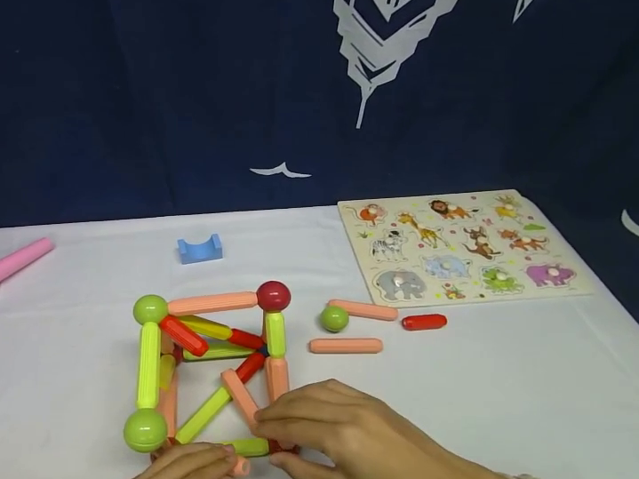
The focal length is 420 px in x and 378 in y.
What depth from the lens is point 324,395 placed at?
324 millimetres

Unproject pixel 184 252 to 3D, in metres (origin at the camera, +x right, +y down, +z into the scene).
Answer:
(-0.190, 0.020, 0.578)

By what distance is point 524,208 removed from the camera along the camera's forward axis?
0.752m

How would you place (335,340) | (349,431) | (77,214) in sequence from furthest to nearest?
(77,214)
(335,340)
(349,431)

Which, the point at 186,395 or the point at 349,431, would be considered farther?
the point at 186,395

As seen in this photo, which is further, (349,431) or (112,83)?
(112,83)

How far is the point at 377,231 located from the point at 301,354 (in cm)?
25.8

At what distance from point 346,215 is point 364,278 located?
0.440 ft

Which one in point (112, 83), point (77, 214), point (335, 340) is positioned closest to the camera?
point (112, 83)

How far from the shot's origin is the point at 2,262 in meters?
0.510

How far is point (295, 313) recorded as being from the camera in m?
0.558

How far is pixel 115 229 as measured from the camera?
625mm

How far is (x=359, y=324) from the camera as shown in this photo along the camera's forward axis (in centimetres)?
56.5

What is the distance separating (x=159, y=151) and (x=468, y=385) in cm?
49.3

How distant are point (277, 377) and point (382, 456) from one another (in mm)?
159

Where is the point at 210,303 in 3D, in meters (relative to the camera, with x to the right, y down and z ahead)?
(-0.104, 0.068, 0.394)

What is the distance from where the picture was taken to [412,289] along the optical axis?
2.014ft

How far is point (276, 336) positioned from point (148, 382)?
13.4cm

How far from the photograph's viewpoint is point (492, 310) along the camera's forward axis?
0.608 meters

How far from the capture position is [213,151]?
1.842 ft

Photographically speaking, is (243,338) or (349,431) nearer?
(349,431)

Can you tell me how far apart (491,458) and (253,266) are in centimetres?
36.0

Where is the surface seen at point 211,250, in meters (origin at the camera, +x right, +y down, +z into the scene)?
(-0.154, 0.016, 0.589)
